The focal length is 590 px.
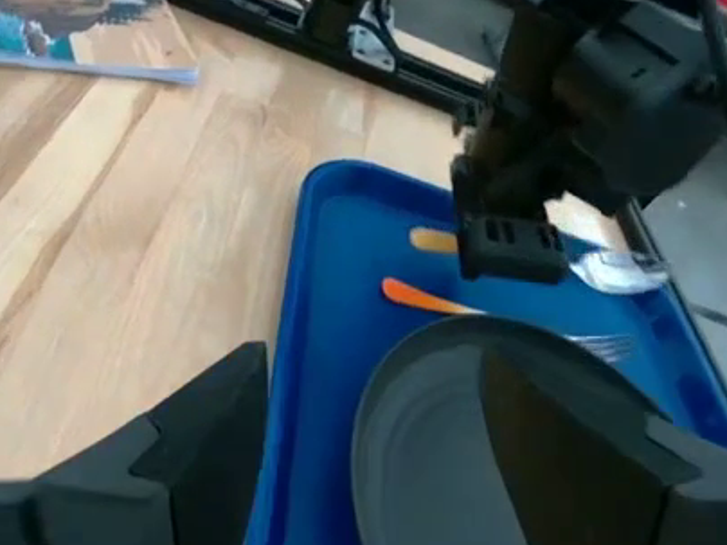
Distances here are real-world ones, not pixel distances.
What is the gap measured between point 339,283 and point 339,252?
3.0 cm

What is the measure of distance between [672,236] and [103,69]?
2686 mm

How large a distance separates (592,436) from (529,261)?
10.85 inches

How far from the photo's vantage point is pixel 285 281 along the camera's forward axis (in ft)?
1.253

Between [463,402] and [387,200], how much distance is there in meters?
0.188

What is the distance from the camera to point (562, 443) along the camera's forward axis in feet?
0.261

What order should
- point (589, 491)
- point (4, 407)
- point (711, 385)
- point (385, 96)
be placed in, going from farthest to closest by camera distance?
point (385, 96) → point (711, 385) → point (4, 407) → point (589, 491)

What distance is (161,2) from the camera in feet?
1.788

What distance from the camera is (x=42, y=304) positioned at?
11.59 inches

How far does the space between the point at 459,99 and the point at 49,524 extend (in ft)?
2.127

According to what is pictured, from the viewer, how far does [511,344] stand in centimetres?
39.0

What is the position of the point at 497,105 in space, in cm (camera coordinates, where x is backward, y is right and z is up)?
(-34.8, 7.8, 9.8)

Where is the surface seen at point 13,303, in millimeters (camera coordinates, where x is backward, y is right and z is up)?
(-288, -182, -16)

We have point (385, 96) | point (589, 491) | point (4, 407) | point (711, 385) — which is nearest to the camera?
point (589, 491)

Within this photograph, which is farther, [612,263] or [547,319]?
[612,263]

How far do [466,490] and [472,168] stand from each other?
19.9cm

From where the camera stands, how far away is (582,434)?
0.244ft

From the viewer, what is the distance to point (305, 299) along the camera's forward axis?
1.218ft

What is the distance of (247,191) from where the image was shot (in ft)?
1.393

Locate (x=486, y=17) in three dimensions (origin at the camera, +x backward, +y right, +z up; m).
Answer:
(-3.629, 0.752, 1.577)

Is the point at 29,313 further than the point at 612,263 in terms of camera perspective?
No

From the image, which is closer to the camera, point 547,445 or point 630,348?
point 547,445

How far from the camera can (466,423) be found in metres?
0.357
